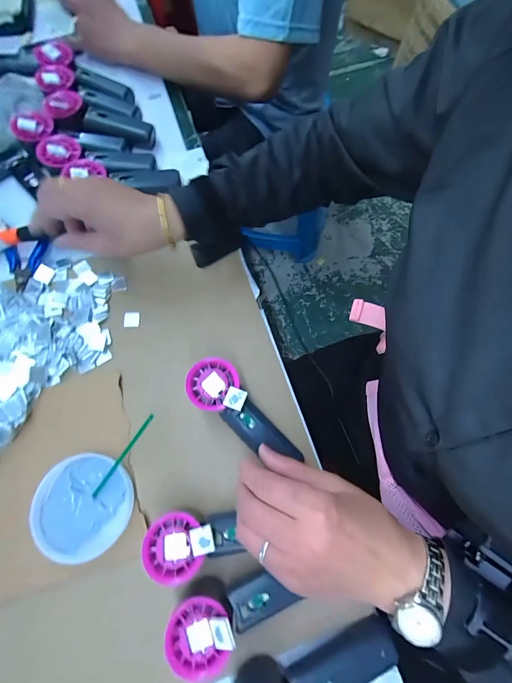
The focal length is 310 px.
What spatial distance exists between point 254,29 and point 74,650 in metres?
0.965

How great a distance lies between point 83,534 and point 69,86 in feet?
2.112

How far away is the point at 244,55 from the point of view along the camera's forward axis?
0.490 meters

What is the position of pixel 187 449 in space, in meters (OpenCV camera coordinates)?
(-0.082, 0.131, 0.372)

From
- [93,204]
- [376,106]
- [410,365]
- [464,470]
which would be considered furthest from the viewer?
[93,204]

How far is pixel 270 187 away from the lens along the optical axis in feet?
1.108

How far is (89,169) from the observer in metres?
0.429

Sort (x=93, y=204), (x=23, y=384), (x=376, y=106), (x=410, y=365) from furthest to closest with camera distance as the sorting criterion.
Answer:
1. (x=23, y=384)
2. (x=93, y=204)
3. (x=376, y=106)
4. (x=410, y=365)

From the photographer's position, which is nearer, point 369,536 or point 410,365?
point 369,536

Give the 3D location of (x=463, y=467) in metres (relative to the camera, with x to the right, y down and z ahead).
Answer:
(0.135, 0.082, 0.201)

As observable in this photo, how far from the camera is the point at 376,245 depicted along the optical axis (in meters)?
1.320

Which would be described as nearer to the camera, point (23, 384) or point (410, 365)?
point (410, 365)

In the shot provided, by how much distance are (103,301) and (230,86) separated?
43.6 cm

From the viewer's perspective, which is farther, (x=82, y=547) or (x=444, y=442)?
(x=82, y=547)

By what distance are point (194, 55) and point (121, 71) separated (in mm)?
159

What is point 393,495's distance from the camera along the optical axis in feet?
1.188

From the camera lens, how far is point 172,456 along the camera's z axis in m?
0.365

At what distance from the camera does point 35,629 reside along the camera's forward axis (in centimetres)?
46.2

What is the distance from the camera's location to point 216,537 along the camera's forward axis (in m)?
0.298

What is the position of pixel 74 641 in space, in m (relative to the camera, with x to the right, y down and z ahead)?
(-0.273, 0.450, 0.462)

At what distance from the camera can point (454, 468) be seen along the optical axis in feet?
0.684

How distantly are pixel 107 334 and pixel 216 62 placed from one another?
18.78 inches

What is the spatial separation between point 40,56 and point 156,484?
69.5cm
